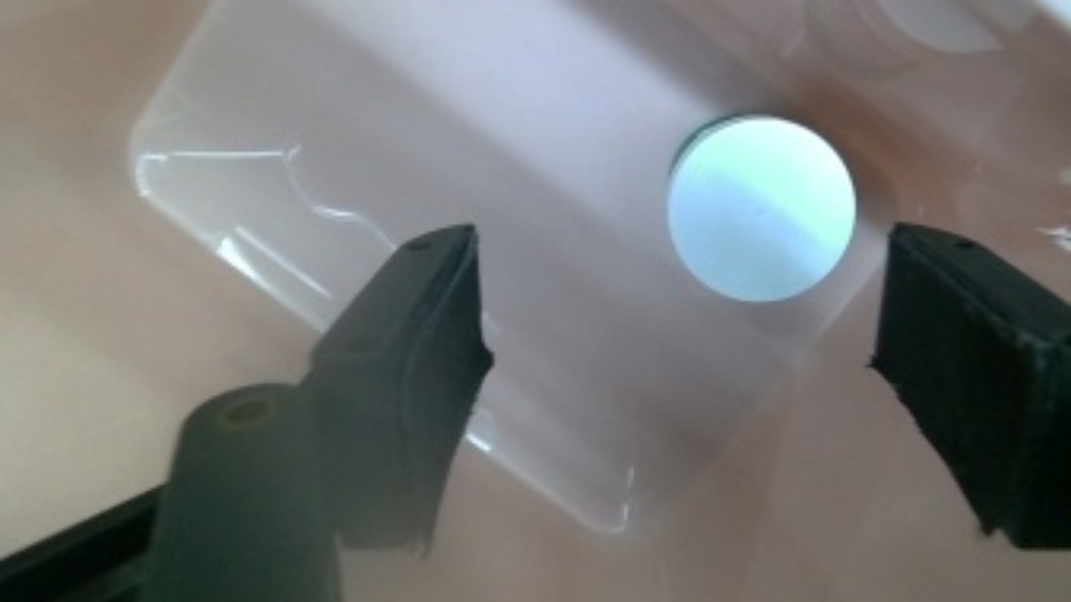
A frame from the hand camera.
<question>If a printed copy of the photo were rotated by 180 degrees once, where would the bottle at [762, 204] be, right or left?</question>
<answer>Left.</answer>
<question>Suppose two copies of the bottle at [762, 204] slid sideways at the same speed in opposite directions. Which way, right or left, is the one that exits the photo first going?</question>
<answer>Right.</answer>
